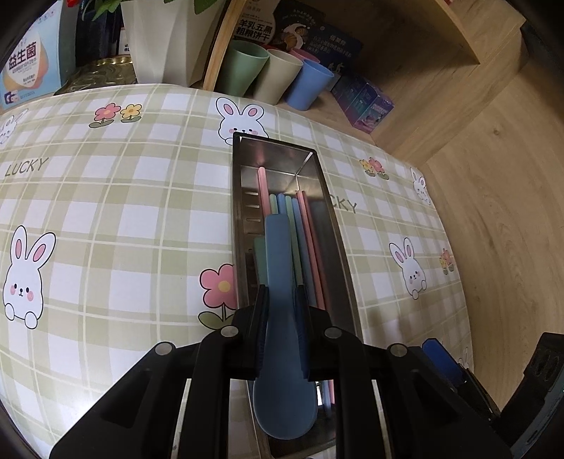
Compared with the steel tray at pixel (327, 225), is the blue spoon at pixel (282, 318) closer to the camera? Yes
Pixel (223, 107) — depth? 25.9 centimeters
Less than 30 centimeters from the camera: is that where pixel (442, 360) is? Yes
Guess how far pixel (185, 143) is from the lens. 21.8 centimeters
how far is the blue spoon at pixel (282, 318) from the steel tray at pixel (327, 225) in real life 11.1 centimeters
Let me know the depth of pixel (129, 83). 25.7 centimeters
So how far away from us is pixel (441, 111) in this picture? 31.8 centimeters
